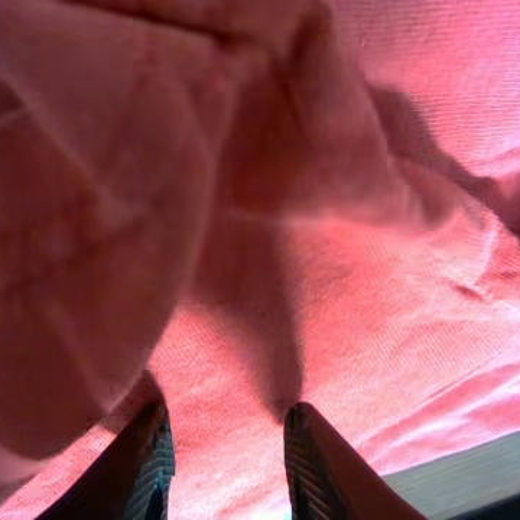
<question>Starting from the current fingertip position, how should the arm move in the gripper frame to reach the red fabric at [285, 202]? Answer in cm.</question>
<answer>You'd move 1.1 centimeters to the right, 4.5 centimeters up and 0.9 centimeters forward.</answer>
